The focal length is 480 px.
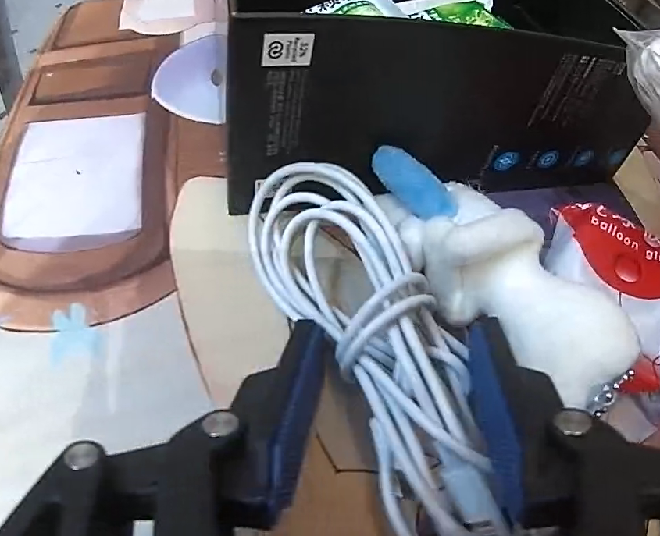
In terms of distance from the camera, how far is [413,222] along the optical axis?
0.14 meters

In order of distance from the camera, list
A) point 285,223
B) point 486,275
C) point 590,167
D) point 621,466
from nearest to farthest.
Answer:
point 621,466, point 486,275, point 285,223, point 590,167

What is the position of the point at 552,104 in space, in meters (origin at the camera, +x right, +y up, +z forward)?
(0.077, 0.056, 0.147)

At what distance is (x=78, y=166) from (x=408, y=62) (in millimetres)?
128

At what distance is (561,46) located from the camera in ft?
0.41

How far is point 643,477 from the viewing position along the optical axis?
0.203 ft

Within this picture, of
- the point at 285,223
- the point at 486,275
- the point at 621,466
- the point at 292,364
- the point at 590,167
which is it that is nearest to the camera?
the point at 621,466

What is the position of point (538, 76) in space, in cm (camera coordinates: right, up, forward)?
(6.6, 6.1, 13.4)

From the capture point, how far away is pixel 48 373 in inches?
4.77

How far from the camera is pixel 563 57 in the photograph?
5.10 inches

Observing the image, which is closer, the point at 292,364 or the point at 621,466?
the point at 621,466

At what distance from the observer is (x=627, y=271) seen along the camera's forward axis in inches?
5.46

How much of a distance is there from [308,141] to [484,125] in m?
0.06

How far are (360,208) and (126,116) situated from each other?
115 mm

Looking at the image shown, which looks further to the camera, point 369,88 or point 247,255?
point 247,255

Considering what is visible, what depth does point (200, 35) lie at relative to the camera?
0.22 meters

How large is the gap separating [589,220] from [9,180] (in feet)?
0.71

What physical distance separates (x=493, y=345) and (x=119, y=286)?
109 millimetres

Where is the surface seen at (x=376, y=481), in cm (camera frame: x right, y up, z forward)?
(1.1, -5.8, 12.0)

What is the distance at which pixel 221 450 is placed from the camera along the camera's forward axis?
7.7 centimetres

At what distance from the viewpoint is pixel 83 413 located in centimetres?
11.8

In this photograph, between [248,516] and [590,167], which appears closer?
[248,516]
